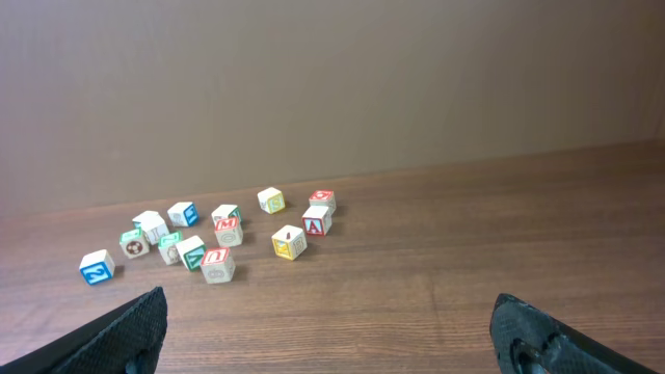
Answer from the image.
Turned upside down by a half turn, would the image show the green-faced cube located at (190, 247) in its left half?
No
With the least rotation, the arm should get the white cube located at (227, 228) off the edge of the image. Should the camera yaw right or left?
Right
